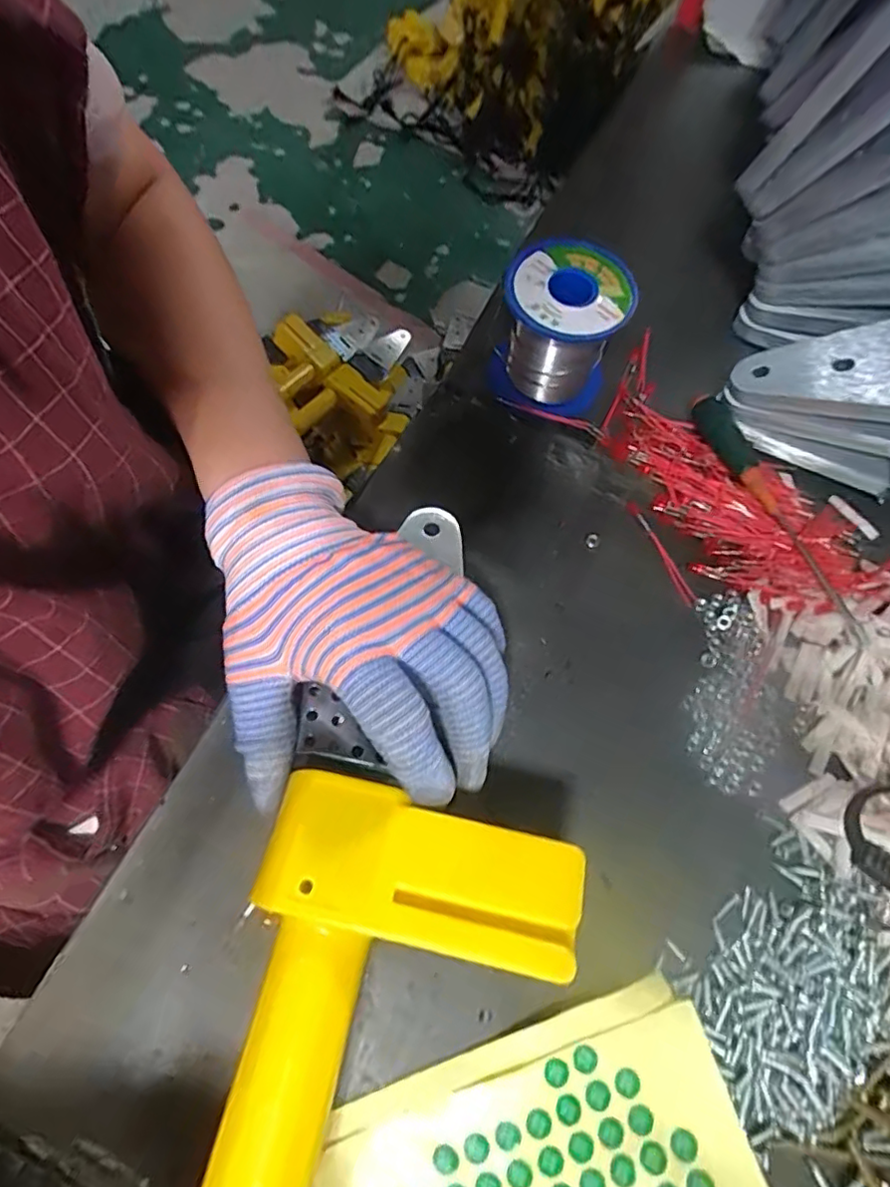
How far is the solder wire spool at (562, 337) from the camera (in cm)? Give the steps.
Opposite edges: (568, 238), (568, 416)
Physical size ≈ 9.7 cm
Size in the image = 416 - 238 = 178 px
Focal length ≈ 590 px
Distance = focal length * physical size / size in the image = 590 * 9.7 / 178 = 32.2 cm
